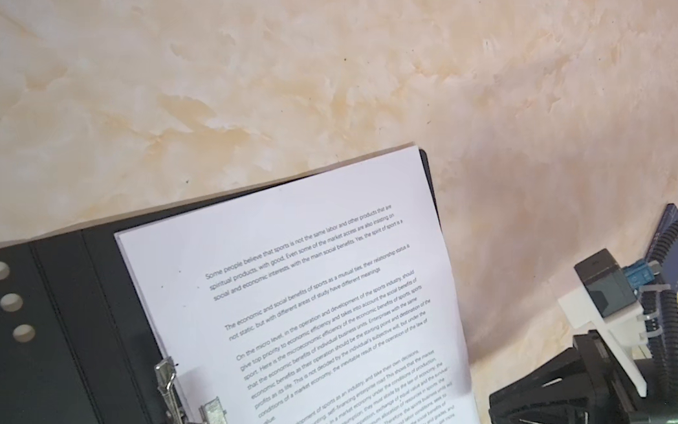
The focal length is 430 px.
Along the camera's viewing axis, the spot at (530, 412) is 29.9 cm out.
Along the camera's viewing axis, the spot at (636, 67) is 51.7 cm out.
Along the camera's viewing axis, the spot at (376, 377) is 32.1 cm out.
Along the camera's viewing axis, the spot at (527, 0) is 42.0 cm out.
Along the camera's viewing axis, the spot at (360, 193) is 32.3 cm out.
